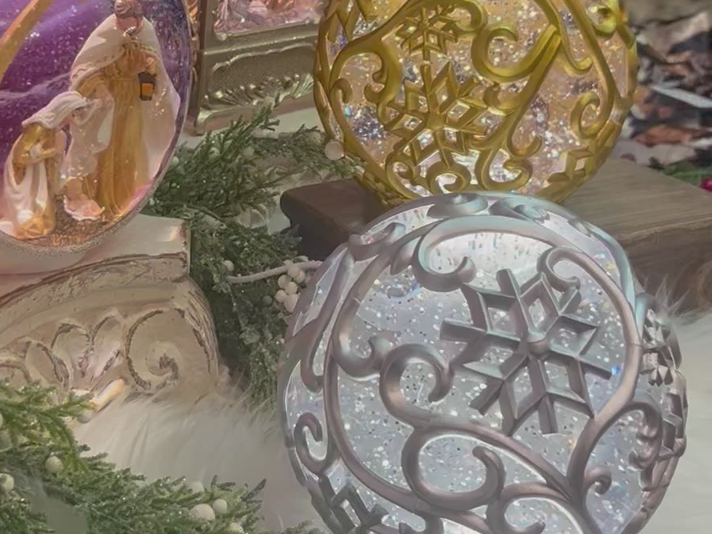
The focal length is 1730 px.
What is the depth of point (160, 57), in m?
0.731
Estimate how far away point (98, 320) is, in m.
0.755
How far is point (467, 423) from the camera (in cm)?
60.3
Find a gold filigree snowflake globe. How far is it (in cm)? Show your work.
Position in the image: (476, 58)
Endpoints: (316, 67), (635, 52)
Span in the image = √((635 - 316)² + (67 - 52)²) = 319 px
True span ≈ 14.7 cm
Depth = focal length × true span / span in the image = 1730 × 14.7 / 319 = 79.7 cm
